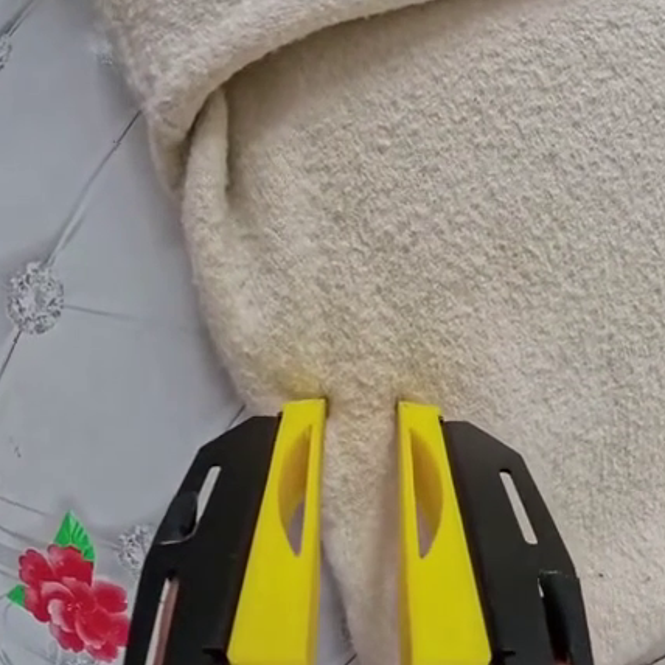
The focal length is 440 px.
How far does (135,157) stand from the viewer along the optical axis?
174 mm

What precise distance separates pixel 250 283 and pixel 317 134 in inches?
2.38

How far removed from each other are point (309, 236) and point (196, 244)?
0.131 feet

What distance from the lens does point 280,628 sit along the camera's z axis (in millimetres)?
60

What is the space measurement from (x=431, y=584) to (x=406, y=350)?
0.338ft

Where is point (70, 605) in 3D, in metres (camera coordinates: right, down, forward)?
(-0.153, 0.145, 0.189)

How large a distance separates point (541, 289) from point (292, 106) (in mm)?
117

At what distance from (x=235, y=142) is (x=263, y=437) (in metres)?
0.111

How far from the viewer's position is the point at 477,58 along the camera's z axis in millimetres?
153

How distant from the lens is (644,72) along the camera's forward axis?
0.149m

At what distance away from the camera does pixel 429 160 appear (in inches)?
6.15

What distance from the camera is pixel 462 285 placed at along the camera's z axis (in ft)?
0.520

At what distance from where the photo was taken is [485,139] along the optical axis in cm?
15.5

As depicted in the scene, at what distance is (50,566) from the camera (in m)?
0.189

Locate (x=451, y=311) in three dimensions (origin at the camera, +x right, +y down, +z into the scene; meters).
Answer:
(0.044, -0.009, 0.159)

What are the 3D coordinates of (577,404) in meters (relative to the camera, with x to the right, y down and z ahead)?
(0.100, 0.027, 0.159)

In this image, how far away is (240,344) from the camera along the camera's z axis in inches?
6.00

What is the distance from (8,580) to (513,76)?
0.364 meters
